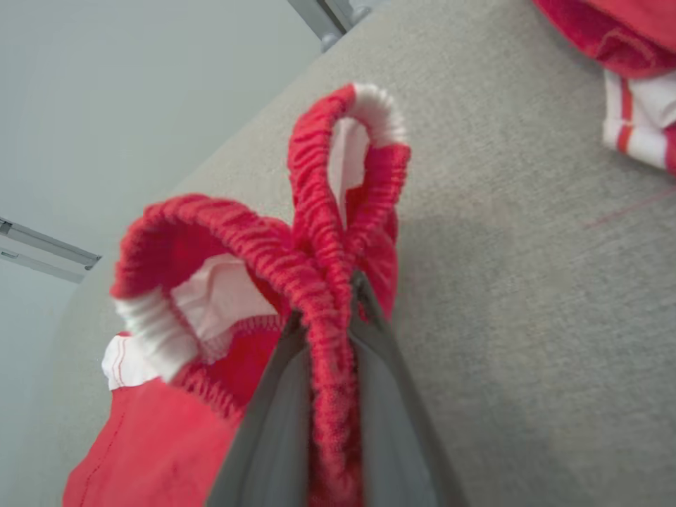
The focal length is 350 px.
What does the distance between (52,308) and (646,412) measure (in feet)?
3.83

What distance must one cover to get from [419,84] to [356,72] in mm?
89

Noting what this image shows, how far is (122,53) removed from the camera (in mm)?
626

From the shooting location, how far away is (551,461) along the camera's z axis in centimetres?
10.9

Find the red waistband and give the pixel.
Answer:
(323, 232)

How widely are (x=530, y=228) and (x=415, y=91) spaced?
0.421ft

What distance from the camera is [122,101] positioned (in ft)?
2.29

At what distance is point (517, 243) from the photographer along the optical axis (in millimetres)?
142

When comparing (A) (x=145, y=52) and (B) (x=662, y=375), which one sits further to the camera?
(A) (x=145, y=52)

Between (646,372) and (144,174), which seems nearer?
(646,372)

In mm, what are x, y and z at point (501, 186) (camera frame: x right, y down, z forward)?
(72, -30, 156)

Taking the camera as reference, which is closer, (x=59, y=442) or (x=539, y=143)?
(x=539, y=143)

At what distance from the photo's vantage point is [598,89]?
14.7cm

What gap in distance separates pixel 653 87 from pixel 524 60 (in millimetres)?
73

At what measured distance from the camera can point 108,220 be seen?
97.3cm

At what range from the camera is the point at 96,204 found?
0.92 metres

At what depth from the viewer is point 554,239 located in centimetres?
13.4

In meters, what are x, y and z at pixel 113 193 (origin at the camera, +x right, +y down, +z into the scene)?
(-0.596, -0.160, 0.893)
